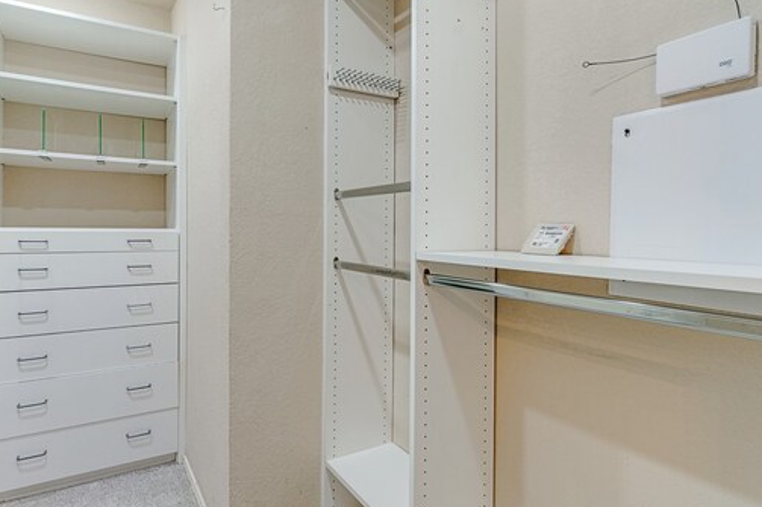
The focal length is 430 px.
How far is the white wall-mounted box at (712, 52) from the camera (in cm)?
77.2
